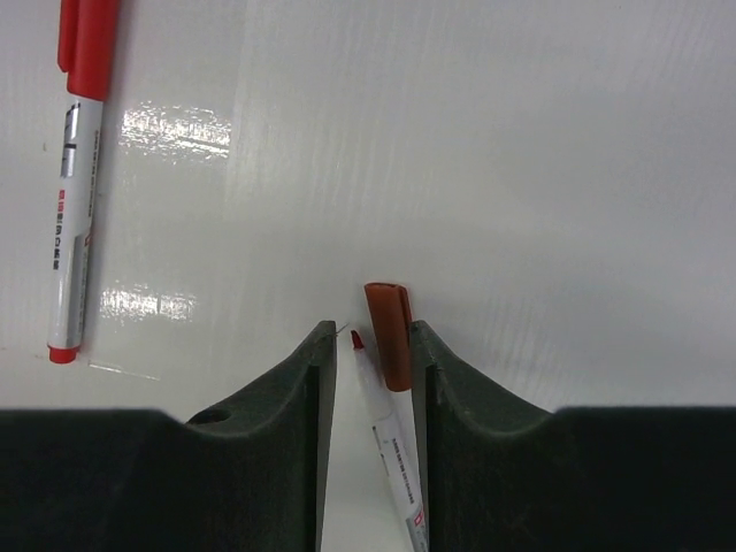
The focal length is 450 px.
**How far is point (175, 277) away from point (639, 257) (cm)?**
17 centimeters

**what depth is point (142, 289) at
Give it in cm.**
17 centimeters

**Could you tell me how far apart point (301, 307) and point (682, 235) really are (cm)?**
14 centimeters

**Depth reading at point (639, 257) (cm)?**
16 centimeters

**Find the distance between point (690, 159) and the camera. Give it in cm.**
15 centimeters

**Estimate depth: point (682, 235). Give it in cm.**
16 centimeters

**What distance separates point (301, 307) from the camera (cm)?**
17 centimeters

